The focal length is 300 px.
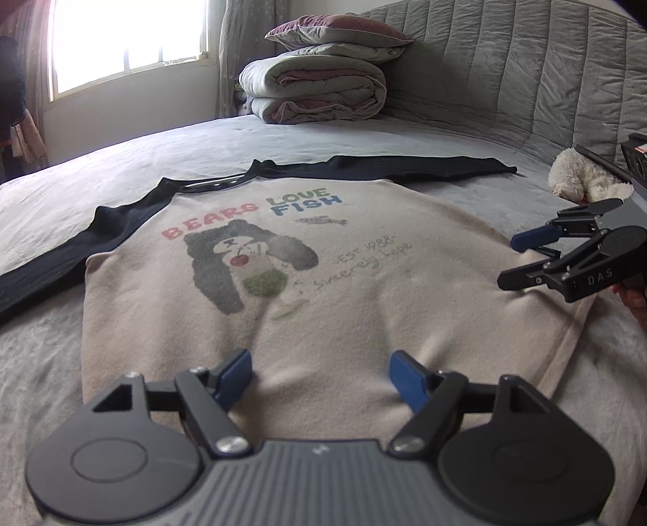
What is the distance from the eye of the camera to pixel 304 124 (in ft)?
3.030

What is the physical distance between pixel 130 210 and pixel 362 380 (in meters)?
0.363

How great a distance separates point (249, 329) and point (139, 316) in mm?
80

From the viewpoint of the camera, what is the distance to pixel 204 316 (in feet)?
0.592

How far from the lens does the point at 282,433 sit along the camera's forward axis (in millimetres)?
120

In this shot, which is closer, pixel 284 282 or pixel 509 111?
pixel 284 282

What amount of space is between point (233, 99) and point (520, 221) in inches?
91.12

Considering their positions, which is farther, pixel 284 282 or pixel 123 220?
pixel 123 220

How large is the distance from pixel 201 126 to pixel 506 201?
1.227 m

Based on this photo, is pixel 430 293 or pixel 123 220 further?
pixel 123 220

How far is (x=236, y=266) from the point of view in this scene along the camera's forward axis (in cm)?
22.8

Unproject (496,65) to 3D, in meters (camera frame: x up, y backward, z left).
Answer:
(0.724, -0.665, -0.583)

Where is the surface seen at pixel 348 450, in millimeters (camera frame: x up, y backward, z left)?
(-36, -58, -6)

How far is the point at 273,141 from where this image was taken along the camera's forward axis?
678 millimetres

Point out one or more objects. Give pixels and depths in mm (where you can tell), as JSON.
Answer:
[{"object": "white plush toy", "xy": [582, 178]}, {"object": "cream shirt", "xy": [347, 316], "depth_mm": 184}, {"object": "quilted headboard", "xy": [525, 81], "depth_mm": 598}, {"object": "grey bed", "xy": [242, 137]}, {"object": "folded duvet", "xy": [316, 89], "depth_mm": 940}]

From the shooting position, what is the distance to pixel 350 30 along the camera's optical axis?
2.677 feet

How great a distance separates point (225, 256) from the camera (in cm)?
24.0

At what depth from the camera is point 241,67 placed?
6.098ft
